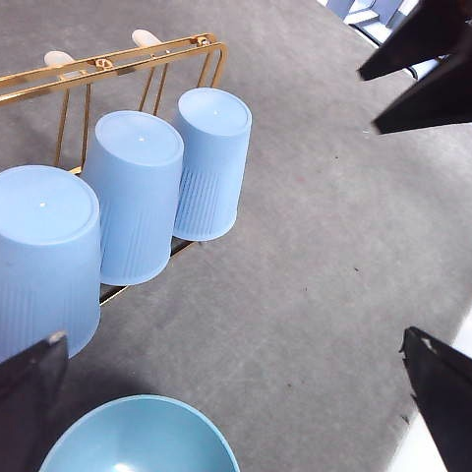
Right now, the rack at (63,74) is 21.3 cm from the gripper tips.
